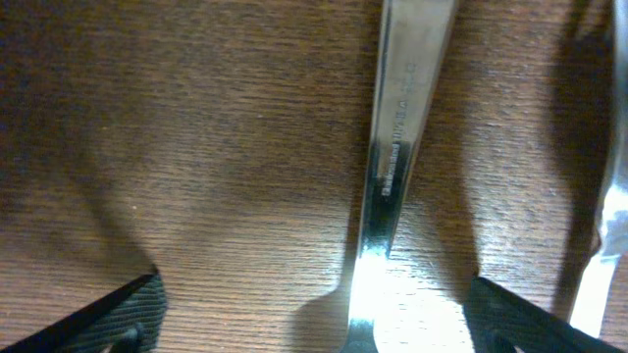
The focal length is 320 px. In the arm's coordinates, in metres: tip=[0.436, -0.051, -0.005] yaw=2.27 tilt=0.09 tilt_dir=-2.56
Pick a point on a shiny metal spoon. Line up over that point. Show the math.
Shiny metal spoon: pixel (417, 20)
Going straight down, the gripper lands at: (310, 285)
Error right in the image ≈ 0.023 m
Error up in the image ≈ 0.074 m
Image right, in the arm's axes = (cos(yaw), sin(yaw)) = (cos(2.27), sin(2.27)) = (-0.644, 0.765)
Image up, in the arm's axes = (-sin(yaw), cos(yaw)) = (-0.765, -0.644)
Move = error right · image right + error up · image up = 0.023 · (-0.644, 0.765) + 0.074 · (-0.765, -0.644) = (-0.071, -0.030) m
Target = tip + move = (0.436, -0.051) + (-0.071, -0.030) = (0.365, -0.081) m
Distance to move = √((-0.071)² + (-0.030)²) = 0.077 m
Already lined up (within 0.02 m)? 0.077 ≥ 0.02, so no
